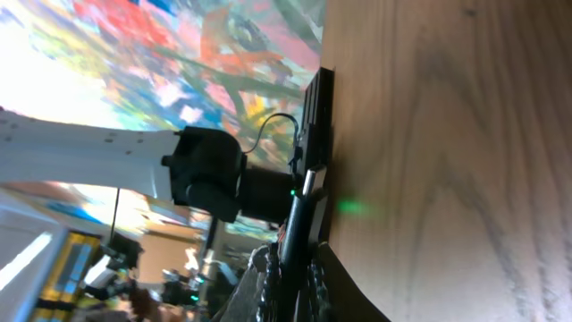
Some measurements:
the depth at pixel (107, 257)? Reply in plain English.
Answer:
Maybe 103.1 cm.
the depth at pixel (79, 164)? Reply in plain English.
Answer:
Maybe 28.3 cm.
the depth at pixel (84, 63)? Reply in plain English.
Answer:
Maybe 106.1 cm.
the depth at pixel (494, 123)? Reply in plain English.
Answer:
Maybe 14.8 cm.
